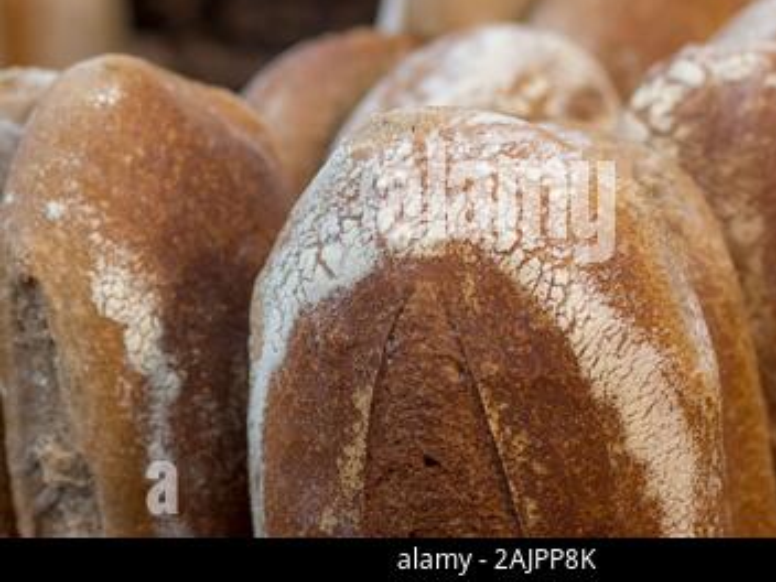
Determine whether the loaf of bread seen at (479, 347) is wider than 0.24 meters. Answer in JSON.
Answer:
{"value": false}
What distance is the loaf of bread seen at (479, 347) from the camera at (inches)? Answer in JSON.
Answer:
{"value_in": 24.4}
